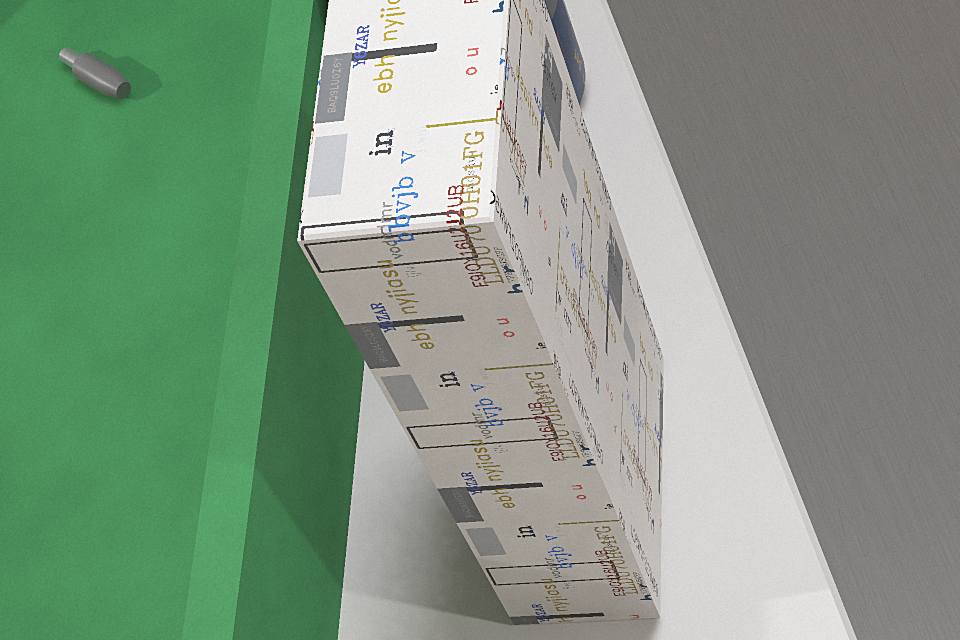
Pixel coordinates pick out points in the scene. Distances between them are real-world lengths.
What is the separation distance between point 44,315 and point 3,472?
0.058 metres

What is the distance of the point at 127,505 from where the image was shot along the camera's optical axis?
0.614 metres

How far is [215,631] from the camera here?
0.499 m

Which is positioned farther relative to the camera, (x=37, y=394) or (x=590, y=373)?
(x=37, y=394)

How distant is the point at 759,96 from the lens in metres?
1.794

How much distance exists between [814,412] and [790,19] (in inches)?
16.07

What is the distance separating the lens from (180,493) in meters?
0.612

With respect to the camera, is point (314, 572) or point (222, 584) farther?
point (314, 572)

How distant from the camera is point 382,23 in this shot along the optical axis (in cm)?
43.7

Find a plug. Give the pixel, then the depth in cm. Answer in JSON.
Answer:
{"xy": [96, 73], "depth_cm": 70.3}

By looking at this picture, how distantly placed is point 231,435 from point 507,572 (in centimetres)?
8.1

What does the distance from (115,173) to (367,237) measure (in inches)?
11.78

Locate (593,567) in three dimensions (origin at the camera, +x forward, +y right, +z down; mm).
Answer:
(530, 29, 64)

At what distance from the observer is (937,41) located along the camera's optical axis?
5.832 feet

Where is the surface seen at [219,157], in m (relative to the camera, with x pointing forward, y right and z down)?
(0.681, -0.087, -0.054)

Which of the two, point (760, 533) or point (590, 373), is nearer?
point (590, 373)

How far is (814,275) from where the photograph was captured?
5.510 feet

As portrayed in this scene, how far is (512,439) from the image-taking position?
475 mm
